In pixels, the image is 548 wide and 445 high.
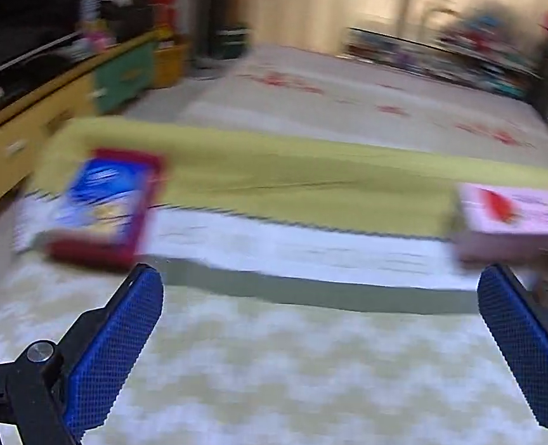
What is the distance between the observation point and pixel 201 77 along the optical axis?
7.180ft

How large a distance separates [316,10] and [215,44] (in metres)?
0.792

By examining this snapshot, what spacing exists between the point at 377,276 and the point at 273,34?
273.5 cm

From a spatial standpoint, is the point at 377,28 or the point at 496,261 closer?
the point at 496,261

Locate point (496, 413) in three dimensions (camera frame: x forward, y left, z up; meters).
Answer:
(0.180, -0.123, -0.118)

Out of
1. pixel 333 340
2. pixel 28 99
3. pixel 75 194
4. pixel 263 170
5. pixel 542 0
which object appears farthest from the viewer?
pixel 542 0

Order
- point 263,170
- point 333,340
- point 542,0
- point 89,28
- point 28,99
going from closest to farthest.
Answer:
point 333,340
point 263,170
point 28,99
point 89,28
point 542,0

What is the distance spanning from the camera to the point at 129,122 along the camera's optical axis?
33.6cm

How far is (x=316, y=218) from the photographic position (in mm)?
297

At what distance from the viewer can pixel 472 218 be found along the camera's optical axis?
0.255 meters

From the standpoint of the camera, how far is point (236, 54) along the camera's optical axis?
2396mm

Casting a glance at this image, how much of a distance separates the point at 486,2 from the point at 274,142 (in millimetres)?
2687

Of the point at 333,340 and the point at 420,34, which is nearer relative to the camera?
the point at 333,340

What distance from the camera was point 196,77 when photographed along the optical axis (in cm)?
218.3

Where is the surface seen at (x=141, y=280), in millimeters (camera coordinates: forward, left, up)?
(103, 37, -17)

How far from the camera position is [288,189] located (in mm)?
310

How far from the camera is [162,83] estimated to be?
6.789ft

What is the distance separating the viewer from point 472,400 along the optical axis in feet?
0.620

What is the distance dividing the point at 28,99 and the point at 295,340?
4.623 feet

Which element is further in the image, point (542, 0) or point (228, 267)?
point (542, 0)

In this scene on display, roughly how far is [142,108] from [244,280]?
183.3 cm

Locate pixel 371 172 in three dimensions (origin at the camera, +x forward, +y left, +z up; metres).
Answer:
(0.317, -0.082, 0.041)

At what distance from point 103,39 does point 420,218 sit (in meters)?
1.732
